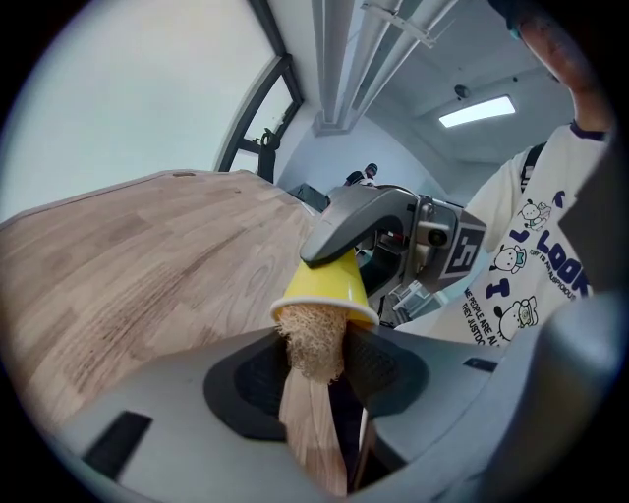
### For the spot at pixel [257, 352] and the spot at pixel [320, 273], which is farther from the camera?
the spot at pixel [320, 273]

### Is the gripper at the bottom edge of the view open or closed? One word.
Closed

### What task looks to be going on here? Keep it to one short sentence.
Two grippers seem to be handling a yellow cup and a tan fibrous item at its mouth, by a wooden table.

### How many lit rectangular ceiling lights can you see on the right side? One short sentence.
There is one lit rectangular ceiling light.

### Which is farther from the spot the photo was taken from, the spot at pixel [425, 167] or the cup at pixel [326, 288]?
the spot at pixel [425, 167]

